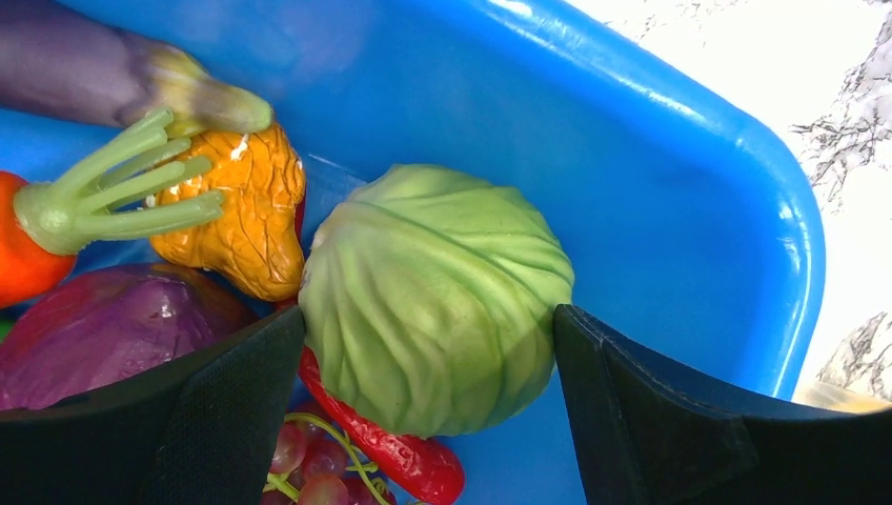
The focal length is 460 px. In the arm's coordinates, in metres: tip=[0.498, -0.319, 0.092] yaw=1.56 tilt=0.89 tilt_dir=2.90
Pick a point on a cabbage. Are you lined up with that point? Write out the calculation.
Cabbage: pixel (438, 270)
Spot straight below the gripper: (427, 314)
Gap right in the picture: about -0.002 m
Gap up in the picture: about 0.015 m
Picture right, in the arm's axes = (cos(yaw), sin(yaw)) = (cos(1.56), sin(1.56)) = (0.011, 1.000)
Picture up, in the arm's axes = (-sin(yaw), cos(yaw)) = (-1.000, 0.011)
Move = gap right * picture right + gap up * picture up = -0.002 * (0.011, 1.000) + 0.015 * (-1.000, 0.011) = (-0.015, -0.002) m
New position = tip + move = (0.498, -0.319) + (-0.015, -0.002) = (0.483, -0.321) m
Length of the move = sqrt((-0.015)^2 + (-0.002)^2) = 0.015 m
Lined up (within 0.02 m)? 0.015 < 0.02, so yes
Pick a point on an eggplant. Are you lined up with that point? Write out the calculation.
Eggplant: pixel (87, 73)
Spot straight below the gripper: (427, 314)
Gap right in the picture: about -0.105 m
Gap up in the picture: about 0.077 m
Picture right, in the arm's axes = (cos(yaw), sin(yaw)) = (cos(1.56), sin(1.56)) = (0.011, 1.000)
Picture up, in the arm's axes = (-sin(yaw), cos(yaw)) = (-1.000, 0.011)
Move = gap right * picture right + gap up * picture up = -0.105 * (0.011, 1.000) + 0.077 * (-1.000, 0.011) = (-0.078, -0.104) m
New position = tip + move = (0.498, -0.319) + (-0.078, -0.104) = (0.420, -0.423) m
Length of the move = sqrt((-0.078)^2 + (-0.104)^2) = 0.130 m
Lined up (within 0.02 m)? 0.130 >= 0.02, so no
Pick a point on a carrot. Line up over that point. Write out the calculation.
Carrot: pixel (57, 216)
Spot straight below the gripper: (427, 314)
Gap right in the picture: about -0.111 m
Gap up in the picture: about 0.031 m
Picture right, in the arm's axes = (cos(yaw), sin(yaw)) = (cos(1.56), sin(1.56)) = (0.011, 1.000)
Picture up, in the arm's axes = (-sin(yaw), cos(yaw)) = (-1.000, 0.011)
Move = gap right * picture right + gap up * picture up = -0.111 * (0.011, 1.000) + 0.031 * (-1.000, 0.011) = (-0.032, -0.111) m
New position = tip + move = (0.498, -0.319) + (-0.032, -0.111) = (0.466, -0.430) m
Length of the move = sqrt((-0.032)^2 + (-0.111)^2) = 0.116 m
Lined up before moving (within 0.02 m)? 0.116 >= 0.02, so no
